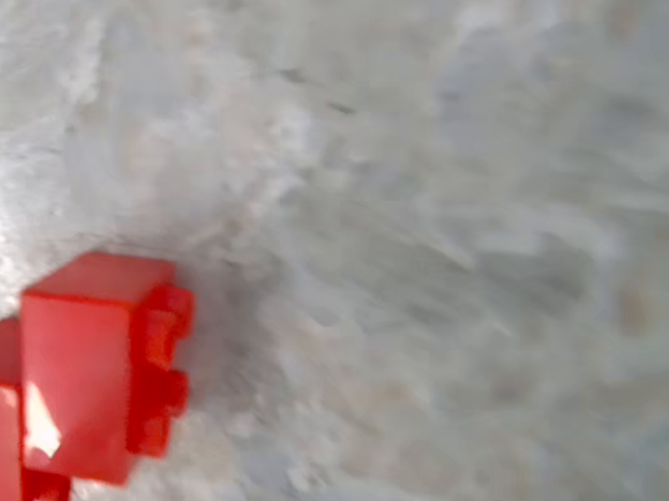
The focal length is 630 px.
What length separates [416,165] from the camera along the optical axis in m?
0.12

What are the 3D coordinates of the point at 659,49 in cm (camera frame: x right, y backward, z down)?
(4.8, -11.9, -2.8)

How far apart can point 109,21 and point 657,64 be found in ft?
0.30

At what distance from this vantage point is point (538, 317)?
0.13m

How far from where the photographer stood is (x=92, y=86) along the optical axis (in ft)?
0.39

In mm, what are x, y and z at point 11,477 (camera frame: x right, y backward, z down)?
(-56, -97, 37)

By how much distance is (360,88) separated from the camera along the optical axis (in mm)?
119

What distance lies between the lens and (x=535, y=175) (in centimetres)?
12.2

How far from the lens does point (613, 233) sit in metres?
0.12

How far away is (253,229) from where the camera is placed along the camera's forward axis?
0.404 ft

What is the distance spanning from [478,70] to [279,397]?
66 mm

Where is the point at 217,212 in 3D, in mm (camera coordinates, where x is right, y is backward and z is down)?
(-24, -123, -7)

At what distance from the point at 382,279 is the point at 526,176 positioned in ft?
0.09

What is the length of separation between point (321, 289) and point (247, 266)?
0.049 ft

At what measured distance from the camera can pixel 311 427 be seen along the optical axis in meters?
0.13

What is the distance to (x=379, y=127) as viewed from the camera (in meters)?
0.12

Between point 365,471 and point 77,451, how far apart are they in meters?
0.06
